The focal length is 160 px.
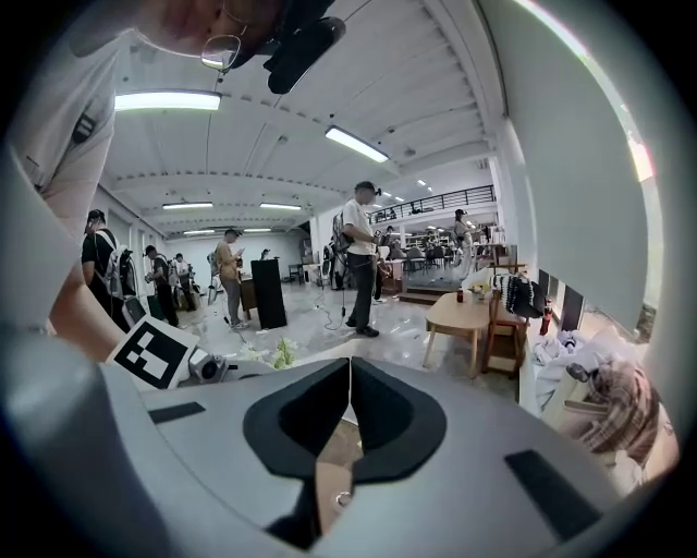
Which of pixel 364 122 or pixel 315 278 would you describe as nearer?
pixel 364 122

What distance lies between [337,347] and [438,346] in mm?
1081

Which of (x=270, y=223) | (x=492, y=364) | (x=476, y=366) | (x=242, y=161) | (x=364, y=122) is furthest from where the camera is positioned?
(x=270, y=223)

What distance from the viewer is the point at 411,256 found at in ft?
14.277

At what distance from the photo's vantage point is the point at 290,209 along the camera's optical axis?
472.0 cm

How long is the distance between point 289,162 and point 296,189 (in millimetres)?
1106

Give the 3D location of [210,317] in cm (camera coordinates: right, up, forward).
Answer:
(-306.3, -91.8, 285.5)

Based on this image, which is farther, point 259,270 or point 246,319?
point 246,319

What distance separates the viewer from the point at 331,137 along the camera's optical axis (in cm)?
171.3

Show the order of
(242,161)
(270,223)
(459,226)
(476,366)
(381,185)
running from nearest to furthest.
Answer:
1. (476,366)
2. (242,161)
3. (459,226)
4. (381,185)
5. (270,223)

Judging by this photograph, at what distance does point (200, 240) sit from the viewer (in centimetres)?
442.1

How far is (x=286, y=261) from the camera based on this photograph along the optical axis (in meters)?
5.112

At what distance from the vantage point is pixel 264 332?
2.168 meters

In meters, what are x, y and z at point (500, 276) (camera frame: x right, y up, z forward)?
(1.058, -0.007, 0.941)

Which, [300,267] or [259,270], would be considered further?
[300,267]

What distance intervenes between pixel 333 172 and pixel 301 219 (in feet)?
6.968

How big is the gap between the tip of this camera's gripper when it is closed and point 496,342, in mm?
1888

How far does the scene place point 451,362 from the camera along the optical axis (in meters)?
1.221

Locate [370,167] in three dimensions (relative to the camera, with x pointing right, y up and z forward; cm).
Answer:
(40.0, 233.4, 317.0)

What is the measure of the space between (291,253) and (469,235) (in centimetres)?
493.9

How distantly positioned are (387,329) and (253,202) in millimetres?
4739

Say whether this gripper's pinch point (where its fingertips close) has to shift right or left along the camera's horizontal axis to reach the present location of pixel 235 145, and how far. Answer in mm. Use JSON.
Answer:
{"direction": "left", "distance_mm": 1760}

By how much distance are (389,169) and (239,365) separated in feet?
12.058

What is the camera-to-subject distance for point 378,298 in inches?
125.07

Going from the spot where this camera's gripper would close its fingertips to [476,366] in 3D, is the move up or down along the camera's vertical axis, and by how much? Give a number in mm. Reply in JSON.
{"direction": "down", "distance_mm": 718}

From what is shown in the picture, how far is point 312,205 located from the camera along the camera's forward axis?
4.700 meters

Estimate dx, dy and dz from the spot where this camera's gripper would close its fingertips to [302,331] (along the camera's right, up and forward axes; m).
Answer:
(-0.692, -0.738, 2.069)
